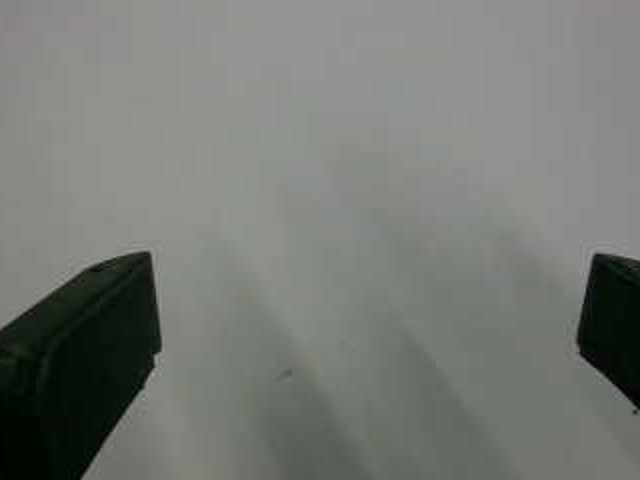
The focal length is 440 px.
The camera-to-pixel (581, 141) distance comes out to 166 mm.
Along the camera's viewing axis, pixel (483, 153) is 164 mm out.
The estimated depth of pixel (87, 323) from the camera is 66 mm.
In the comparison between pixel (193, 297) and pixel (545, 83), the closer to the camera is pixel (193, 297).
